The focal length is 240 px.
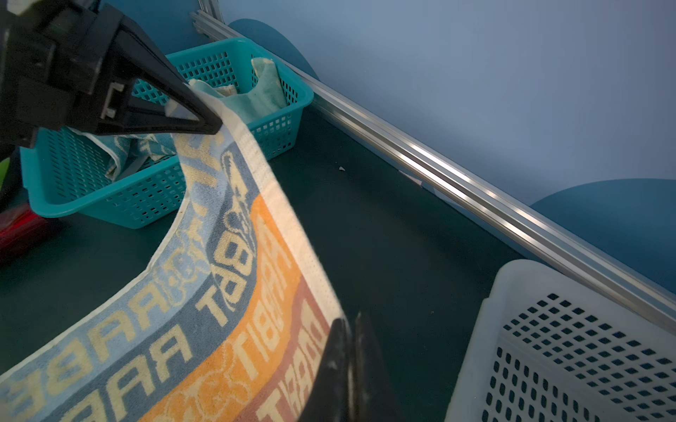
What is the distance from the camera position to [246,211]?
18.4 centimetres

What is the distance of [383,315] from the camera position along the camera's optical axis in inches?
11.44

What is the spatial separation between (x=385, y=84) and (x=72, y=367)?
48.9 cm

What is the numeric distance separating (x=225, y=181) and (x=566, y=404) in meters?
0.397

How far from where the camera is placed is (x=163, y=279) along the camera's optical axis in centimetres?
28.7

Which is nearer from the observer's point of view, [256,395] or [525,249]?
[256,395]

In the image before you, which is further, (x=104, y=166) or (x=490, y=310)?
(x=104, y=166)

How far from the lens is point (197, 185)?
230 millimetres

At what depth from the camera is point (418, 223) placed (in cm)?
36.7

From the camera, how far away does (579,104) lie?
0.734 ft

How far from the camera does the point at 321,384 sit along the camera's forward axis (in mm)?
63

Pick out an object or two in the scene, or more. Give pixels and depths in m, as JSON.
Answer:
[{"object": "mint-green towel", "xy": [268, 83], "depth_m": 0.412}]

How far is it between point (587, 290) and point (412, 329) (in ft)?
0.548

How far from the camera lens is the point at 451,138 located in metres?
0.330

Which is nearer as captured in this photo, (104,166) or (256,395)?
(256,395)

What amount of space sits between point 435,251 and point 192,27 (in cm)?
73.7

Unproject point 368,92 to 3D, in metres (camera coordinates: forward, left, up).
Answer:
(0.389, -0.048, 0.156)

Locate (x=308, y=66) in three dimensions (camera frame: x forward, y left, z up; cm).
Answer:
(45.5, 5.9, 23.0)
